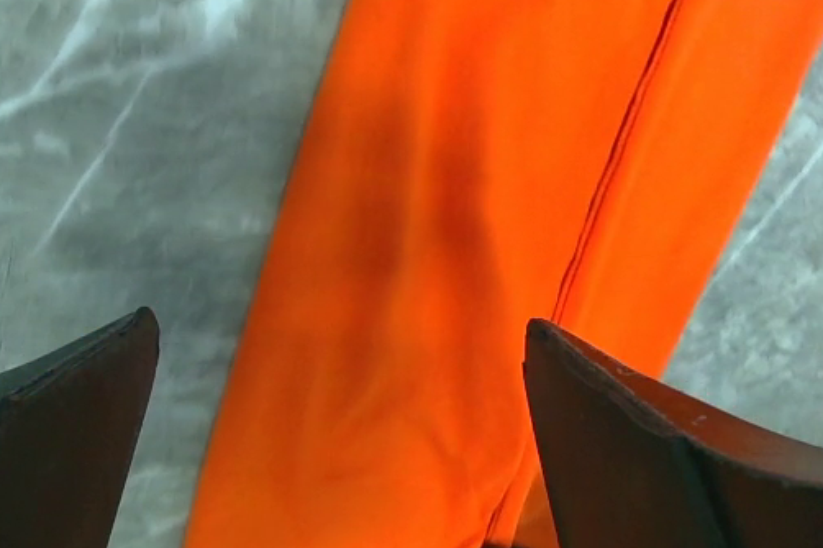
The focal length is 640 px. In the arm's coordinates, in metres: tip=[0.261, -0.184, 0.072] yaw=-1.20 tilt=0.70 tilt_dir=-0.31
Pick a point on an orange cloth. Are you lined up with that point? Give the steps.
Orange cloth: pixel (574, 46)
Where the gripper would land, going straight down: (254, 249)
Offset right in the picture ≈ 0.115 m
Offset up in the picture ≈ 0.059 m
Picture right, in the arm's axes = (cos(yaw), sin(yaw)) = (cos(-1.20), sin(-1.20)) = (0.362, -0.932)
Picture up, in the arm's axes = (-sin(yaw), cos(yaw)) = (0.932, 0.362)
Move = offset right × picture right + offset up × picture up = 0.115 × (0.362, -0.932) + 0.059 × (0.932, 0.362) = (0.097, -0.086) m
New position = tip + move = (0.261, -0.184) + (0.097, -0.086) = (0.358, -0.270) m
Length of the move = √(0.097² + (-0.086)²) = 0.130 m
Lined up (within 0.02 m)? 0.130 ≥ 0.02, so no
